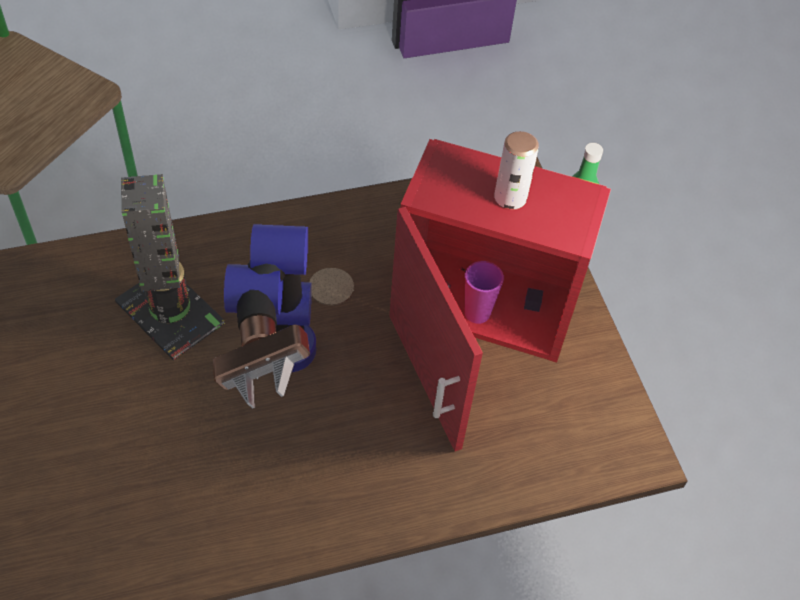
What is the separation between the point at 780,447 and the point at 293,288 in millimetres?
1650

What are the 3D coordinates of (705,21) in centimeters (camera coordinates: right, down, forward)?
(107.5, -98.0, 376.4)

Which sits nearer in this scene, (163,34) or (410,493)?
(410,493)

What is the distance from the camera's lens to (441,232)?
201.4 centimetres

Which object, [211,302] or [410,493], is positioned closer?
[410,493]

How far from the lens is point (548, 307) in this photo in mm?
2002

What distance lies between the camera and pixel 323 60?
3.551m

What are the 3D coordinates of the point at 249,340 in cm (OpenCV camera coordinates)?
(-21.6, 5.8, 153.8)

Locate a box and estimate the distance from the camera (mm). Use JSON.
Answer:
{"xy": [150, 231], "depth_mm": 1721}

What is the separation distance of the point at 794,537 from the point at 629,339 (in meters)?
0.669

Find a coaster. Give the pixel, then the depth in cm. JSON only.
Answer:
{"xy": [331, 286], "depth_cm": 201.8}

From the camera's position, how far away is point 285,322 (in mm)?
1798

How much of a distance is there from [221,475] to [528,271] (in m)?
0.684

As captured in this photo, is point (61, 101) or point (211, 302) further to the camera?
point (61, 101)

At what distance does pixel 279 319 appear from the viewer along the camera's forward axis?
5.871ft

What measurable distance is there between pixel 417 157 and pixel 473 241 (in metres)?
1.362

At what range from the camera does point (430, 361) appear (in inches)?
71.37

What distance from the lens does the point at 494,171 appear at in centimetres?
179.1

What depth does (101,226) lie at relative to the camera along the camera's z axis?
122.19 inches
